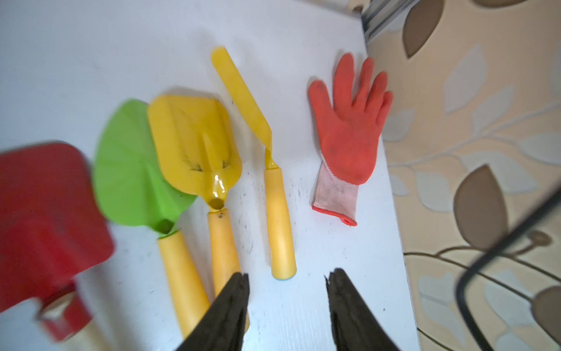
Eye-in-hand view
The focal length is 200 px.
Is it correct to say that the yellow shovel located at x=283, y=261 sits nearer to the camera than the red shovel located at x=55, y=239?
no

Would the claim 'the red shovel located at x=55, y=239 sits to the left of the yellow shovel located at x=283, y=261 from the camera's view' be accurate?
yes

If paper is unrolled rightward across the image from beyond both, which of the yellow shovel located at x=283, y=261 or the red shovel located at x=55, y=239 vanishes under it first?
the red shovel

